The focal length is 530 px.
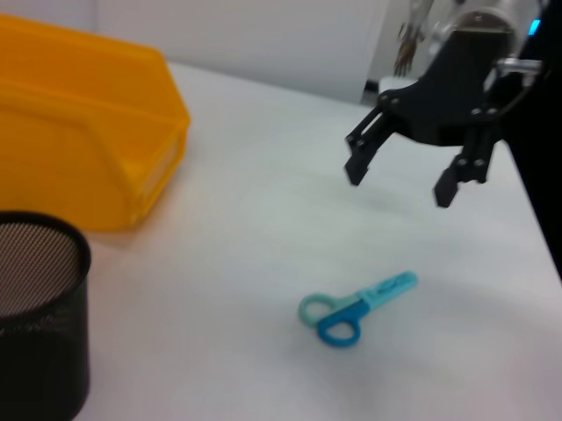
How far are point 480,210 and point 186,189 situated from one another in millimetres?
313

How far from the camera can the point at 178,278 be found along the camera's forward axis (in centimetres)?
42.1

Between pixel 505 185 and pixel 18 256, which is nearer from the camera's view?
pixel 18 256

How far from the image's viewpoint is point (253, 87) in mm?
742

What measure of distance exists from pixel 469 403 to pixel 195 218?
0.877ft

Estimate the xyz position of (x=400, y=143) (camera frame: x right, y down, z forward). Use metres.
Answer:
(0.159, -0.088, 0.677)

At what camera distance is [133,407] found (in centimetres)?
32.7

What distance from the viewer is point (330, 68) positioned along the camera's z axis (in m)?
0.77

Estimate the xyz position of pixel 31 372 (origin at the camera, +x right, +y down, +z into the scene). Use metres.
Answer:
(-0.123, 0.081, 0.272)

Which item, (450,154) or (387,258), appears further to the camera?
(450,154)

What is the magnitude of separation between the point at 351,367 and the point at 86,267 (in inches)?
7.90

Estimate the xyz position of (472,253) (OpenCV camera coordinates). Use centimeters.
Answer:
(18.9, 4.0, 51.4)

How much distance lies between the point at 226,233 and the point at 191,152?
0.459 feet

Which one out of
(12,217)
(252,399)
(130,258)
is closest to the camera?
(12,217)

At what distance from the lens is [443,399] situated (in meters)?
0.37

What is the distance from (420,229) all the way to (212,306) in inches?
9.30

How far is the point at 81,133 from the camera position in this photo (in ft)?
1.25

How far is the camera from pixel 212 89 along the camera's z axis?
71.3cm

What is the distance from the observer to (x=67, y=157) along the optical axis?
0.40 m

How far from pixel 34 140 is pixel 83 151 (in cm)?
3.7

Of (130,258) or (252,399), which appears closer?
(252,399)

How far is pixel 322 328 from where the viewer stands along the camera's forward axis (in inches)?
15.57

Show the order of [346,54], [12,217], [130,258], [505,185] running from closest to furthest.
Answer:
1. [12,217]
2. [130,258]
3. [505,185]
4. [346,54]
